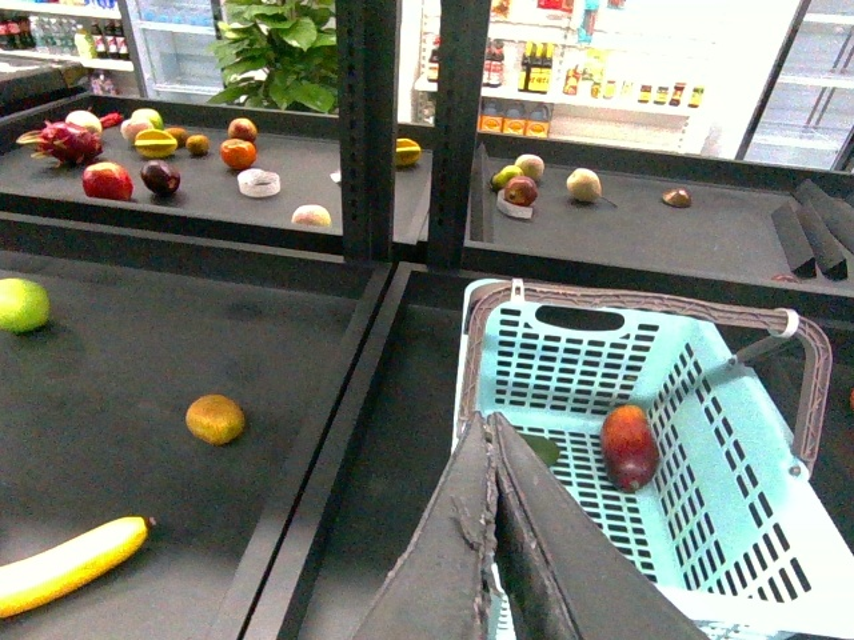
### How far into the scene is the banana near (66, 568), counting from the camera?
19.5 in

### What's the mango near (627, 447)'s width?
2.5 in

### Tell me the distance between the mango near (627, 447) and the basket near (747, 506).
6.5 in

### Depth of the basket near (747, 506) from the viewer?
18.8 in

### Estimate the actual length of the mango near (627, 447).
4.0 in

### The mango near (627, 447) is how far from the camera?
24.9 in

